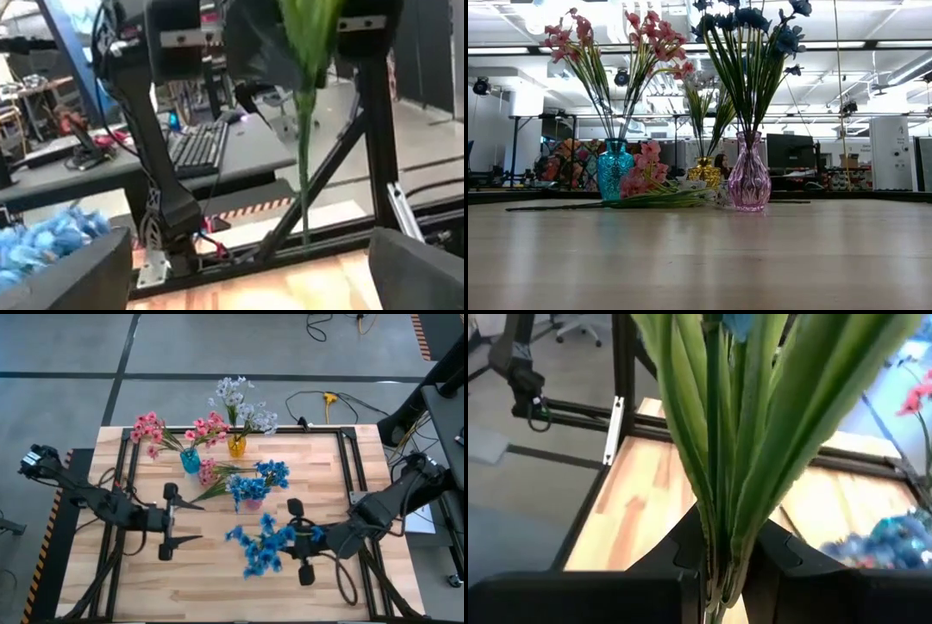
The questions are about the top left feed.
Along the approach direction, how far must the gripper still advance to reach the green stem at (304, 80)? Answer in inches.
Something like 5.7 in.
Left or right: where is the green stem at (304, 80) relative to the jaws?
Looks like right.
